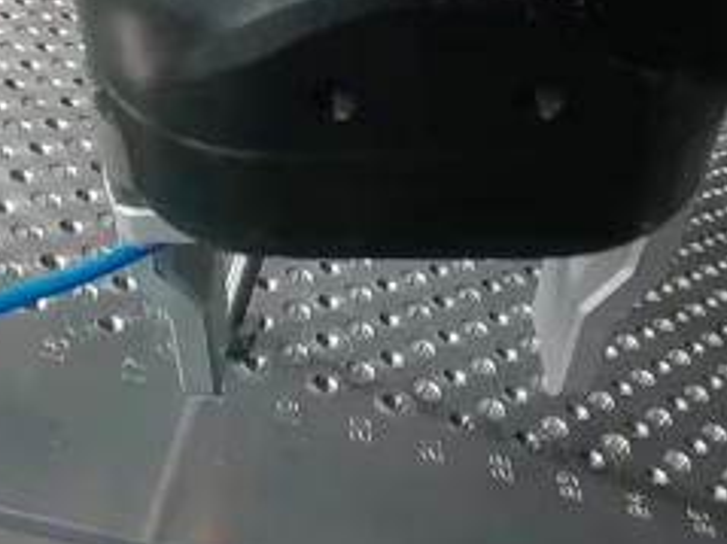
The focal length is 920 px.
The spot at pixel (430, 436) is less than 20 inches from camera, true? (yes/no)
yes
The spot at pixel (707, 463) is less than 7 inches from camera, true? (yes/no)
no
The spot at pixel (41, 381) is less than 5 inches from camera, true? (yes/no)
no
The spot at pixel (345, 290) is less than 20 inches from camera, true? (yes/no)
yes
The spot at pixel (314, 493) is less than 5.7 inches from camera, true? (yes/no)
no
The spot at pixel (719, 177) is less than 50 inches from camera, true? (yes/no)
yes
